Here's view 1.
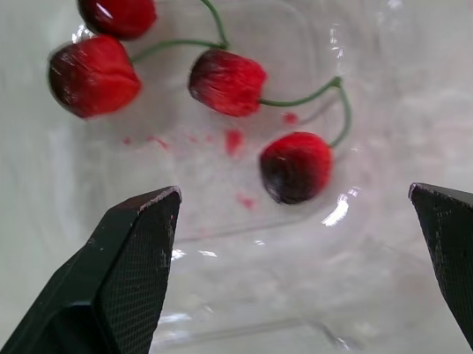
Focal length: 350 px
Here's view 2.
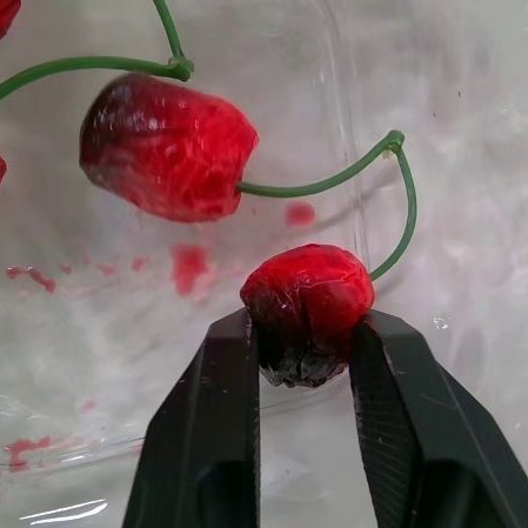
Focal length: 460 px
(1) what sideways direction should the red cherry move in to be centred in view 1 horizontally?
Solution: right
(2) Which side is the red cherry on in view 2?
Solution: left
